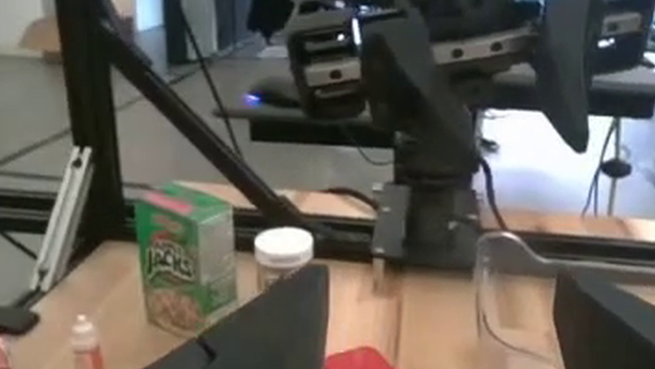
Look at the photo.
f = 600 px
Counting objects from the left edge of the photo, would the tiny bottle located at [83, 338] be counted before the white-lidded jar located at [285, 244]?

Yes.

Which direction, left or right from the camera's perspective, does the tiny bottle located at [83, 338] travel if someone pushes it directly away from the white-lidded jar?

Left.

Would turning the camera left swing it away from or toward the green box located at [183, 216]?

Toward.

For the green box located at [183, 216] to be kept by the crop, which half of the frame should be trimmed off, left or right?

Right.

